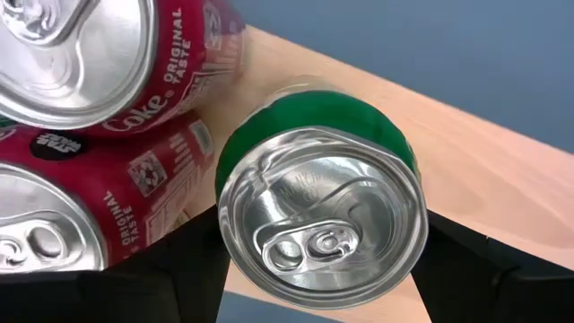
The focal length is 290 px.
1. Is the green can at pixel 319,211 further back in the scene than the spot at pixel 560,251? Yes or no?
No.
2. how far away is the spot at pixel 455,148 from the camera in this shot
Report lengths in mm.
198 mm.
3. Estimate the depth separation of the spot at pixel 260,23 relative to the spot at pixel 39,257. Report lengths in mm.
120 mm.
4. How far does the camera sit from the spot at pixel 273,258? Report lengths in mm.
79 mm.
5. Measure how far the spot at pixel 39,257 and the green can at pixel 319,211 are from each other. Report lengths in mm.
90 mm.
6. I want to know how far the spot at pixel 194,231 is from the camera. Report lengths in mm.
80 mm.
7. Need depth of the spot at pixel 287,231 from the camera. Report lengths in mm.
76 mm.
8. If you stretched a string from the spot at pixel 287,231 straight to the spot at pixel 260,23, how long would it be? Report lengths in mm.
182 mm.
